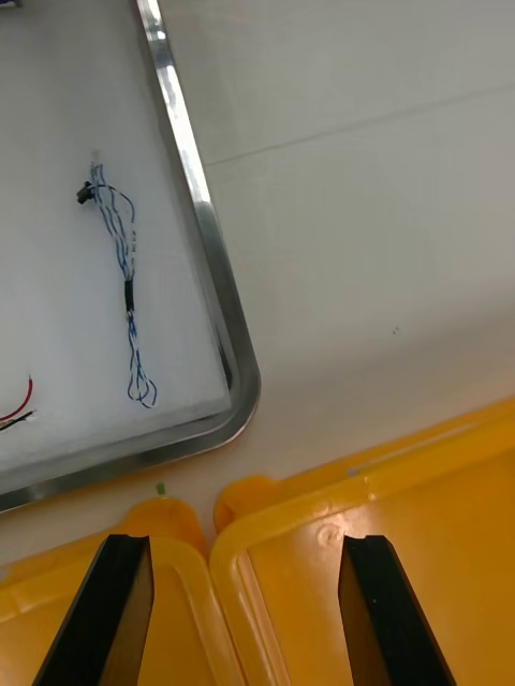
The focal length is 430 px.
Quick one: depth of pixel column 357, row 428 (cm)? 29.5
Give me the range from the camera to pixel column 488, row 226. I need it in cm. 29.8
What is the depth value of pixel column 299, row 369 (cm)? 28.6
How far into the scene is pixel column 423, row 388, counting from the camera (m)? 0.299
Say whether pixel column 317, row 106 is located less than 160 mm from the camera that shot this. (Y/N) N
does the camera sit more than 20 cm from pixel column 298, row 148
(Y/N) Y
